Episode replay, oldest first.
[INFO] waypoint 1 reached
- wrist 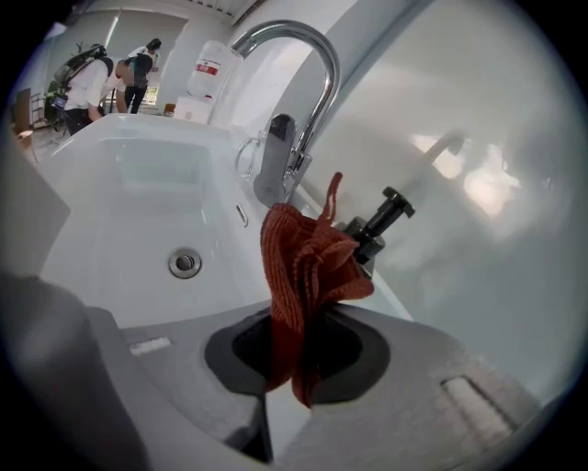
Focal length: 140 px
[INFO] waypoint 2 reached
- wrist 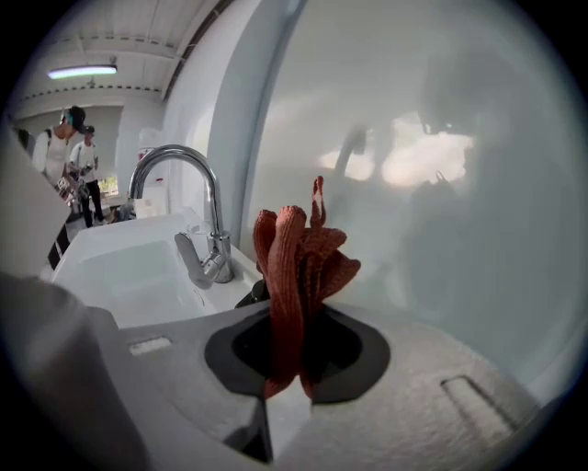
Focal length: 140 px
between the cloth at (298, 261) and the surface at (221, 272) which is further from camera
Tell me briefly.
The surface at (221, 272) sits farther back.

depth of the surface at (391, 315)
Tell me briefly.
Around 26.7 cm.

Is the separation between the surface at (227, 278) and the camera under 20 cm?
nope

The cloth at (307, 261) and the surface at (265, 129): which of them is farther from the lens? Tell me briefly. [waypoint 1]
The surface at (265, 129) is more distant.

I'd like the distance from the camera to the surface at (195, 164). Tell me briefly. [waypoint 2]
Around 17.2 cm.

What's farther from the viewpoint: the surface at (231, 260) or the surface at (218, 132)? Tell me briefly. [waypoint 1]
The surface at (218, 132) is the farther one.

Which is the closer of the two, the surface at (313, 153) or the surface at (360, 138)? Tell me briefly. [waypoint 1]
Should be the surface at (360, 138).

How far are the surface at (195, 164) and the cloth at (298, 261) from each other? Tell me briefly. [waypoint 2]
Somewhere around 21.5 cm.

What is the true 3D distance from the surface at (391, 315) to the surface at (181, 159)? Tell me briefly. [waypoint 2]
Somewhere around 52.0 cm.

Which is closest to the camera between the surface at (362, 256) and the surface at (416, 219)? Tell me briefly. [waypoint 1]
The closer one is the surface at (362, 256).

